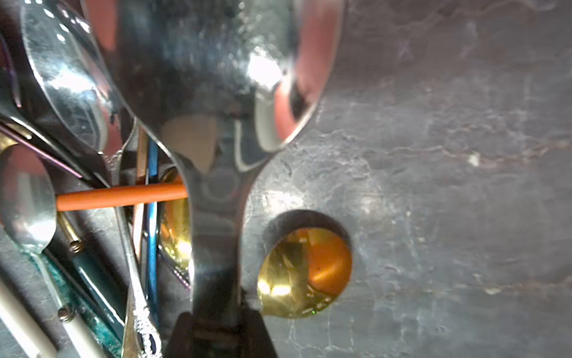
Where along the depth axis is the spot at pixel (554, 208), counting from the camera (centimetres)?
The camera's distance to the spot at pixel (554, 208) comes out to 16.1 cm.
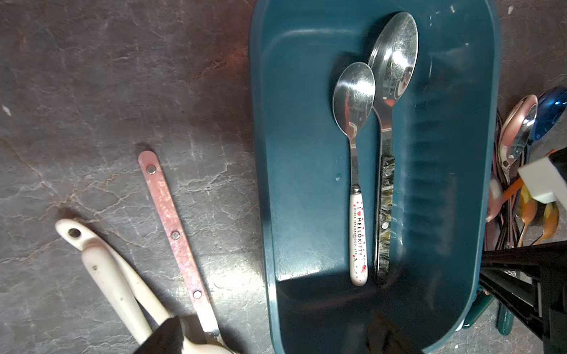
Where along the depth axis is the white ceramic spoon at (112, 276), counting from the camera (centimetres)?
The camera's distance to the white ceramic spoon at (112, 276) comes out to 15.6 cm.
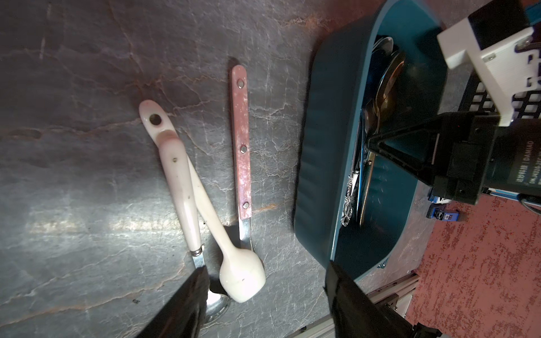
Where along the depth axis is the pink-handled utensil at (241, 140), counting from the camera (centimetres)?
The camera's distance to the pink-handled utensil at (241, 140) comes out to 15.0 cm.
